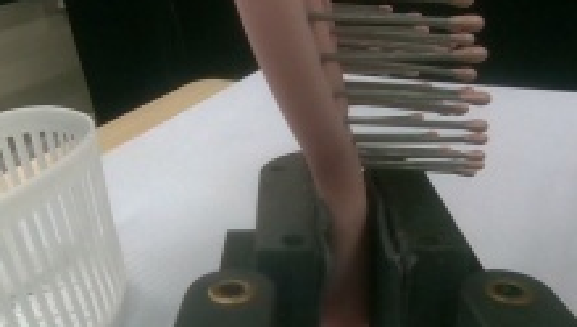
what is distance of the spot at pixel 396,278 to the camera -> Around 7.6 cm.
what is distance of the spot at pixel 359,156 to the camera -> Around 9.1 cm.
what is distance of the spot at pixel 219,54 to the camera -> Around 153.3 cm.
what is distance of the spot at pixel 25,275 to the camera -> Around 22.6 cm.
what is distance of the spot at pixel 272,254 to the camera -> Around 7.6 cm.
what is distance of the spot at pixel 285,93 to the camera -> Around 7.8 cm.
